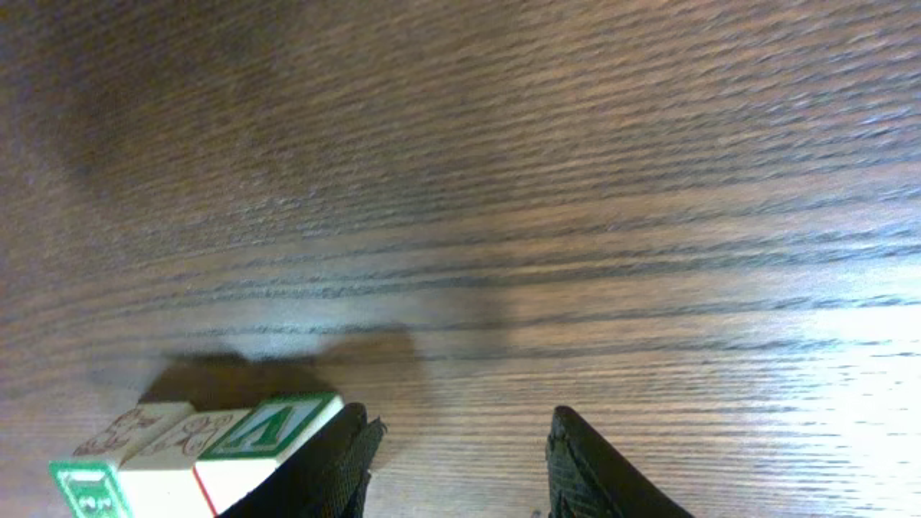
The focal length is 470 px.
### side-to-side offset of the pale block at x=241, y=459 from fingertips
I'd say 0.054 metres left.

